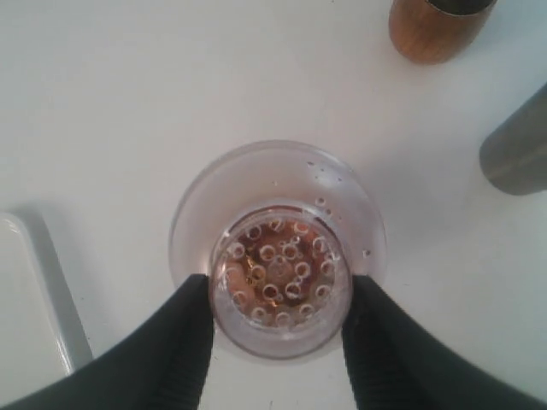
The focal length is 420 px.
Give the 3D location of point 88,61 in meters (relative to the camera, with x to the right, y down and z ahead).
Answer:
(-0.172, -0.118, 0.399)

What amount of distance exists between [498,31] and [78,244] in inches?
16.94

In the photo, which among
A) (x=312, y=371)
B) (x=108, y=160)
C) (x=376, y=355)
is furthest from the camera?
(x=108, y=160)

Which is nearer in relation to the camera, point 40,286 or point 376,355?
point 376,355

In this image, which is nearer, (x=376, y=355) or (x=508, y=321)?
(x=376, y=355)

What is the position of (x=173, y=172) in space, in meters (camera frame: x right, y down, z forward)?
(-0.087, -0.013, 0.369)

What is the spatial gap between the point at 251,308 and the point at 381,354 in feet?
0.126

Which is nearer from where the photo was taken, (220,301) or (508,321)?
(220,301)

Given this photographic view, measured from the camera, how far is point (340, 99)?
38.7 centimetres

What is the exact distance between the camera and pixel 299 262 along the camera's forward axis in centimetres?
11.6

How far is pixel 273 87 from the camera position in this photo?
391mm

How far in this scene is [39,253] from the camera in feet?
1.141

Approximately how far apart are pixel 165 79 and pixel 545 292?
37.4cm

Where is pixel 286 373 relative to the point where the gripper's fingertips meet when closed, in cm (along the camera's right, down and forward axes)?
(1.0, 11.2, 20.6)

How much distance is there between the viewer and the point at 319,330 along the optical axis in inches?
4.34

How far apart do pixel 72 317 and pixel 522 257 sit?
1.205ft

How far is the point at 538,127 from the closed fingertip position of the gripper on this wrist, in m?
0.249

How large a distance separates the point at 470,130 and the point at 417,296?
15.7 centimetres

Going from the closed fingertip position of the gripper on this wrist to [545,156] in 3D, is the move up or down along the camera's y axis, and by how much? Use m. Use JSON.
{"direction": "up", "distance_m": 0.052}

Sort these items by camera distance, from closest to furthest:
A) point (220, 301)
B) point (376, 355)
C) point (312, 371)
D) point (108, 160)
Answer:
1. point (376, 355)
2. point (220, 301)
3. point (312, 371)
4. point (108, 160)

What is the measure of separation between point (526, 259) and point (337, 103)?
0.673ft

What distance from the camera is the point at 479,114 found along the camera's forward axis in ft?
1.261

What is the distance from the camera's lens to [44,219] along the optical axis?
35.6 cm

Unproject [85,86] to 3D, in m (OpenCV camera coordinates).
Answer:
(-0.172, -0.092, 0.391)

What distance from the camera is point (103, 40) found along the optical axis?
40.5cm

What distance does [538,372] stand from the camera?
1.075 feet

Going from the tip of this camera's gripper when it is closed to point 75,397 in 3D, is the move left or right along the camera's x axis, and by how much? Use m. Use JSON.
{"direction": "left", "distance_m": 0.030}
